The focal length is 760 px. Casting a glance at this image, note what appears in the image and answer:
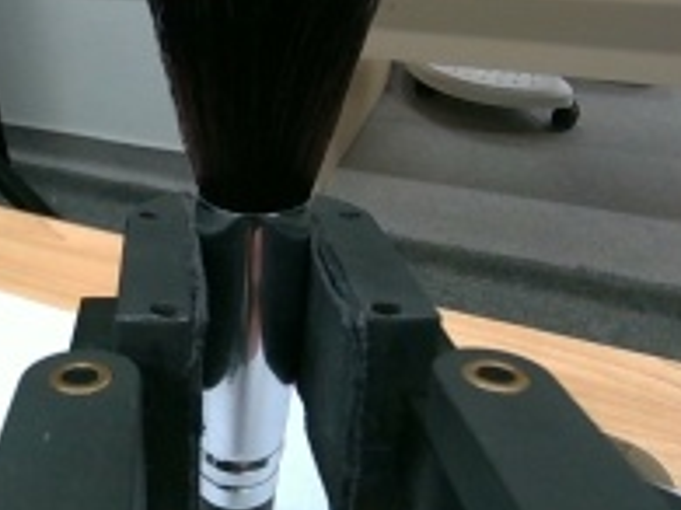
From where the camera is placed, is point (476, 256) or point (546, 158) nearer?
point (476, 256)

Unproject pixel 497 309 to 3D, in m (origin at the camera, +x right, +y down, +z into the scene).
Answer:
(0.258, 0.091, 1.392)

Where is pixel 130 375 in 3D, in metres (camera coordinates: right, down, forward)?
(-0.020, 0.011, 0.070)

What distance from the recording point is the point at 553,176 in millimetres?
1733

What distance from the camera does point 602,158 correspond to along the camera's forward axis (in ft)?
5.900

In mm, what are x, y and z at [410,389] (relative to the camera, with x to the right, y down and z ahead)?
(7, 14, 81)

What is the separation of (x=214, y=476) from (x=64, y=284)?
1.204ft

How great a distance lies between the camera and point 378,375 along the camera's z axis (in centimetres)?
8.0

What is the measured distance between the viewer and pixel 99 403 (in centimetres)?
6.5

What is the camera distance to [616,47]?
1.327m

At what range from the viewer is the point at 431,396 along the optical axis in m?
0.076

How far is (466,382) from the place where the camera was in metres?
0.074

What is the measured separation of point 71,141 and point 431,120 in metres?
0.877

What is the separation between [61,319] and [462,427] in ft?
1.191

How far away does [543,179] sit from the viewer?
5.657ft

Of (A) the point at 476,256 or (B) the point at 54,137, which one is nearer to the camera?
(A) the point at 476,256

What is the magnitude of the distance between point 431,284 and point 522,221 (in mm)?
277

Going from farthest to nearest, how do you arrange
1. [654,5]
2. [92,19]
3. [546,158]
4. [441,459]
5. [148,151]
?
[546,158] → [148,151] → [92,19] → [654,5] → [441,459]

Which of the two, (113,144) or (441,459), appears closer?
(441,459)

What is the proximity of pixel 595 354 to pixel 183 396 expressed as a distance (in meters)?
0.371

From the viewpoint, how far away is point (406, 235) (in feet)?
5.093

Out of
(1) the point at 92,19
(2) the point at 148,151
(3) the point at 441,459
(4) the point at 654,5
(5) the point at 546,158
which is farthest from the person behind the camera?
(5) the point at 546,158
